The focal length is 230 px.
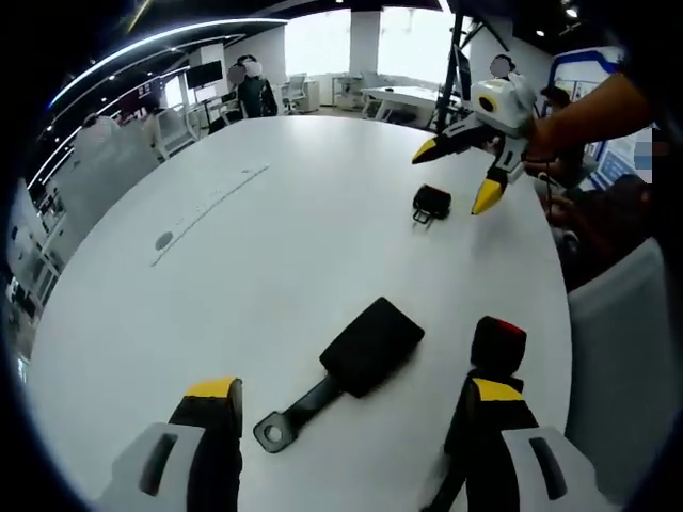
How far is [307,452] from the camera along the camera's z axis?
0.134 m

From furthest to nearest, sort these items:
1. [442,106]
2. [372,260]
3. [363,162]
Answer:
1. [442,106]
2. [363,162]
3. [372,260]

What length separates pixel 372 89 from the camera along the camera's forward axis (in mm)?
1581

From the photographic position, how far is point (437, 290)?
22.8 centimetres

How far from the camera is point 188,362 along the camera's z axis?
172 mm

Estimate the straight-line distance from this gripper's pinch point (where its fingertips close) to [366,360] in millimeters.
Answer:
46

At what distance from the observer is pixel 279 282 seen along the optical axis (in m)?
0.233

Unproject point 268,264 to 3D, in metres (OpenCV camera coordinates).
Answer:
(-0.095, -0.008, 0.249)

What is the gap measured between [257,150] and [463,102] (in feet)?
2.261

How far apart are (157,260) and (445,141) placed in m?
0.459

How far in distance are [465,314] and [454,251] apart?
8.9cm

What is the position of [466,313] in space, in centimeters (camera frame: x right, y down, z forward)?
(12.1, 4.4, 21.0)

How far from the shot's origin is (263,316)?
0.684 feet

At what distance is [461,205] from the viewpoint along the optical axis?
1.075 ft

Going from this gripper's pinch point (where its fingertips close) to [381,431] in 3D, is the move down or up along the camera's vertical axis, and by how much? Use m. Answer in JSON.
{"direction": "down", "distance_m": 0.070}

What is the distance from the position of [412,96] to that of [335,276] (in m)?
1.949

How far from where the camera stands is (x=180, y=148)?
167.6 cm

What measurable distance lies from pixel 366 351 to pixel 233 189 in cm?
37.0

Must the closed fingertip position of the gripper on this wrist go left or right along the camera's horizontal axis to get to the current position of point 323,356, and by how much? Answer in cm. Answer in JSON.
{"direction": "left", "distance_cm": 2.4}

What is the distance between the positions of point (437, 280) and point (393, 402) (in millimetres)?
137

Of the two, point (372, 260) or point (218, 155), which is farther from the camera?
point (218, 155)

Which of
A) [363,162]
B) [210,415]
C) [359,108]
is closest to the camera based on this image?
[210,415]

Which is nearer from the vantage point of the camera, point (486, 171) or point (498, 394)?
point (498, 394)

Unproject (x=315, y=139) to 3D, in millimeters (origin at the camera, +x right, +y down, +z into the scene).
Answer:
(-92, -342, 509)

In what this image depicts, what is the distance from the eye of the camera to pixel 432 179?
14.80 inches

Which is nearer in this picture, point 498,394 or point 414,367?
point 498,394

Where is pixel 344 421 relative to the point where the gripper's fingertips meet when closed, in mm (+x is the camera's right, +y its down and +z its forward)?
(-9, 63, 36)
